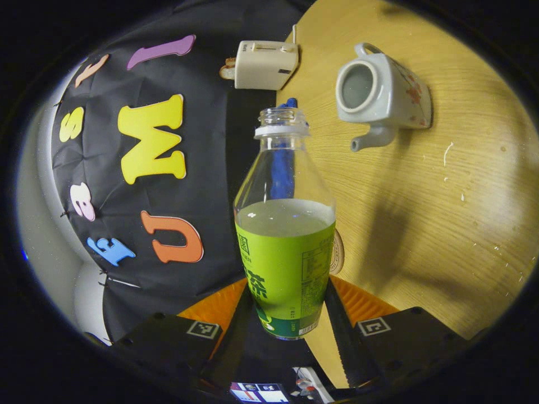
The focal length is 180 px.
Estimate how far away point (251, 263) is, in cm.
9.5
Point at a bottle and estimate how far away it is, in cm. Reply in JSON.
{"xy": [284, 202], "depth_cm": 8.5}
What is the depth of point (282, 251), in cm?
8.4
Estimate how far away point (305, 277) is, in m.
0.092
